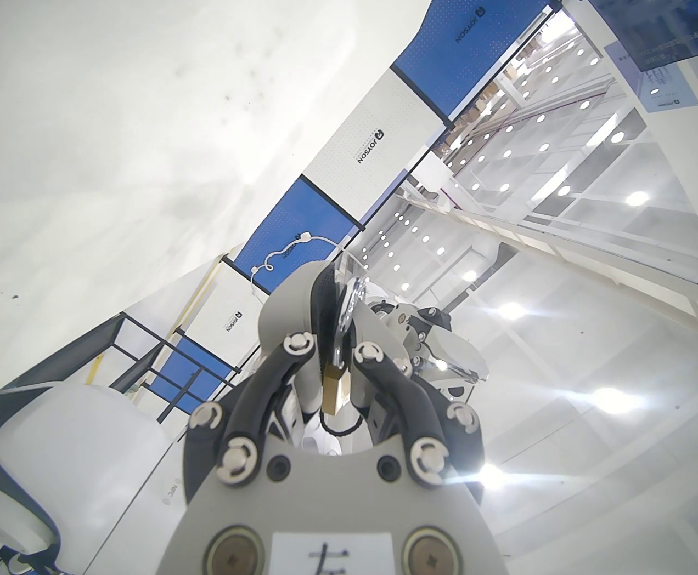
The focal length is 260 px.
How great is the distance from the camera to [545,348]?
646.2cm

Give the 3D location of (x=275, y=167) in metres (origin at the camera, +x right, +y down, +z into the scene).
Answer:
(-0.114, -0.186, 0.398)

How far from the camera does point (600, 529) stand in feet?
14.10

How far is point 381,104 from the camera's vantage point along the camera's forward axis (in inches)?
110.31

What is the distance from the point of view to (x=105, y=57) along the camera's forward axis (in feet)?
0.29

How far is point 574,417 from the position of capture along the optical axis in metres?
5.49

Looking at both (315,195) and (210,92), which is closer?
(210,92)

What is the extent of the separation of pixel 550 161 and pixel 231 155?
1051.9 cm

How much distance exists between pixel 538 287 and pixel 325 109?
339.44 inches

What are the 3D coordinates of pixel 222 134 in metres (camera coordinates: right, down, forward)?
(-0.102, -0.124, 0.204)

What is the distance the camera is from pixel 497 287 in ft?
26.48

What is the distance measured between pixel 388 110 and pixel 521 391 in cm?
689.2

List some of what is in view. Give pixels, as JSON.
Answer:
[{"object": "silver shackle", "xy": [349, 308]}, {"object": "lock", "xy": [333, 387]}]

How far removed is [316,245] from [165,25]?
336.1cm

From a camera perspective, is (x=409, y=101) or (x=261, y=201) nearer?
(x=261, y=201)

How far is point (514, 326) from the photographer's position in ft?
23.69

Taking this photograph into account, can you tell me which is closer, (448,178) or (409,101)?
(409,101)

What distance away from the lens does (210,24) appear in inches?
4.61
